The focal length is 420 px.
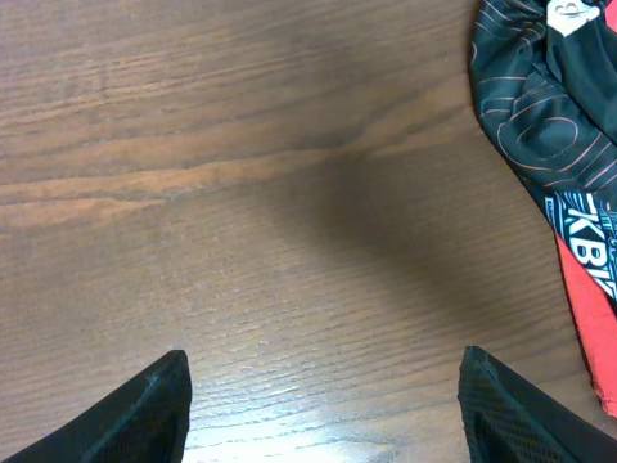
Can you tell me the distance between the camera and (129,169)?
0.920 feet

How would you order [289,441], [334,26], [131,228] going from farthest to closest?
[334,26], [131,228], [289,441]

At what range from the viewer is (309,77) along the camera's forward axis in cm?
29.3

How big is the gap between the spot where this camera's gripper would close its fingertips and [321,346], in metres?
0.166

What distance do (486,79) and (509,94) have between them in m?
0.018

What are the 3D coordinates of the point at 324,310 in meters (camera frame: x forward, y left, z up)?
(0.261, -0.010, -0.049)

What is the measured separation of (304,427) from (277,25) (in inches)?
10.71

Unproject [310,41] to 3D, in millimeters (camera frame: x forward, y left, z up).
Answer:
(299, -2, 136)

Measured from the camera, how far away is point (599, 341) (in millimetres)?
247

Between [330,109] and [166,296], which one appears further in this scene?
[330,109]

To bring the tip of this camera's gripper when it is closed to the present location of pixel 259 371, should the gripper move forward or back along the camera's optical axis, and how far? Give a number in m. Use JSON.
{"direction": "forward", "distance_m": 0.159}

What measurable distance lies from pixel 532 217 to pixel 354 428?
0.580ft

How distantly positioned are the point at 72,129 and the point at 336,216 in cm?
18.8

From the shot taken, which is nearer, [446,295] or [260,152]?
[446,295]

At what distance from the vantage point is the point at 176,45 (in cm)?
29.9

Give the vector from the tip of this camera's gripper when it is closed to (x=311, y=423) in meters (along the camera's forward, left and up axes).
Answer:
(0.153, 0.001, -0.080)

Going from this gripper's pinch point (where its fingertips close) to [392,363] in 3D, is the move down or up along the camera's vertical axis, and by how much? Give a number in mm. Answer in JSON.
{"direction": "down", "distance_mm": 46}

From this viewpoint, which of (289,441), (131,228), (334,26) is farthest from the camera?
(334,26)

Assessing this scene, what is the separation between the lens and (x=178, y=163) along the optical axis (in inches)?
11.05

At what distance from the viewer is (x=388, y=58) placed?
29.5cm

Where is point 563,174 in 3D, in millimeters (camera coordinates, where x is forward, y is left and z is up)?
(253, -159, 36)

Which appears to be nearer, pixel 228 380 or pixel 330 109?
pixel 228 380

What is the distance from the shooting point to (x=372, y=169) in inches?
10.98

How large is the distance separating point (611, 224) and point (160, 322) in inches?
10.88

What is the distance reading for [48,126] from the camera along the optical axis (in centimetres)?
28.7

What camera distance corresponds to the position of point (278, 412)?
0.249m

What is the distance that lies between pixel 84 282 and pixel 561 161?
0.310 metres
